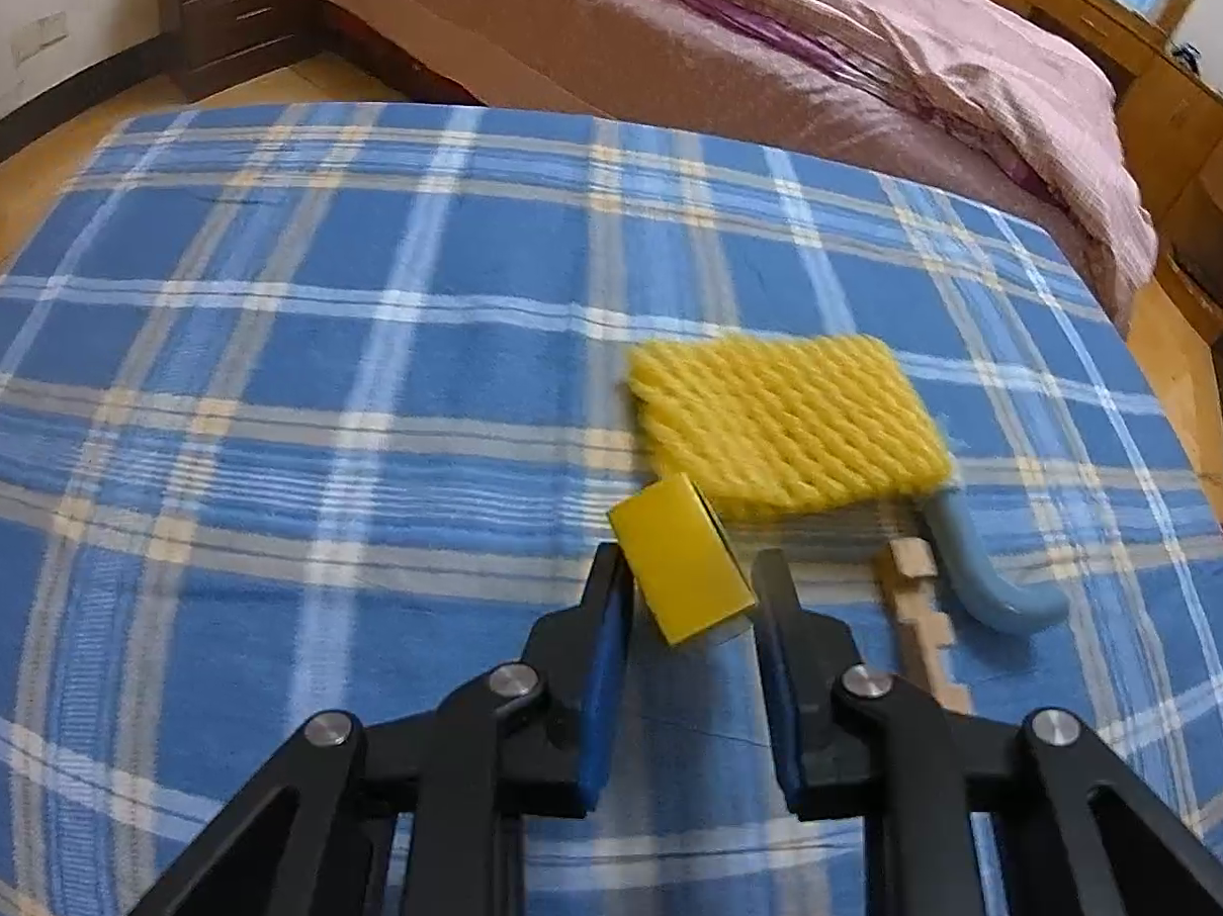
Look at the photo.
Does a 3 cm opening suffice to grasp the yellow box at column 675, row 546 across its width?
yes
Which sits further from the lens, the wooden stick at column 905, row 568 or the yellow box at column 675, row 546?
the wooden stick
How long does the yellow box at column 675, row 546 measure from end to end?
2.6 cm
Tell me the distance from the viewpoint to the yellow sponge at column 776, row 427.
15.9 cm
